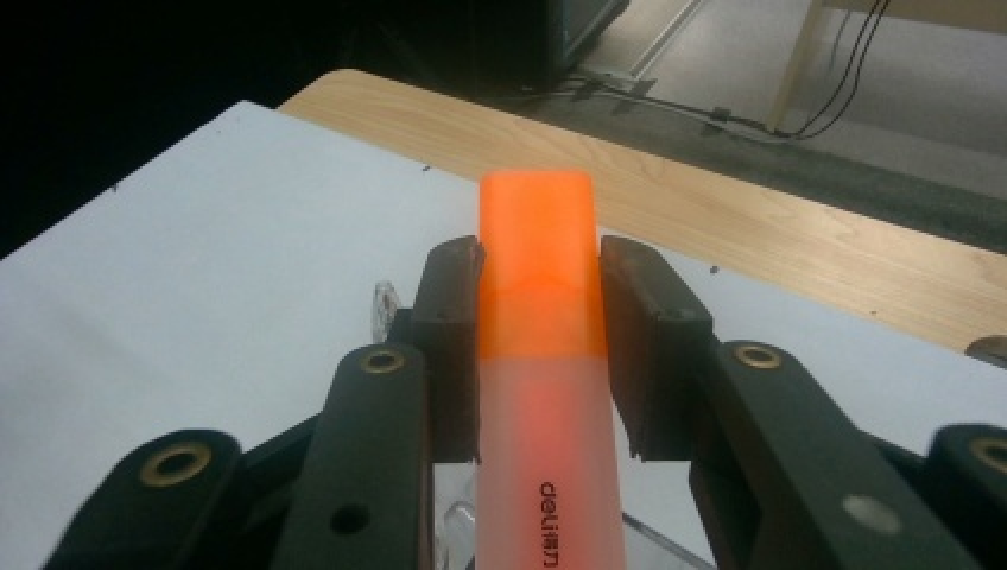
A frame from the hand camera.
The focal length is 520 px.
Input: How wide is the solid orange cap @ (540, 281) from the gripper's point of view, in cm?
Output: 1.9 centimeters
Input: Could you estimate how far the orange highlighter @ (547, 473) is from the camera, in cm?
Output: 7.3 centimeters
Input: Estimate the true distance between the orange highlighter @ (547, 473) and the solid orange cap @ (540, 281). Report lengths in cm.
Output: 3.0 centimeters
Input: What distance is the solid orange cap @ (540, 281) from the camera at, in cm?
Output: 8.6 centimeters
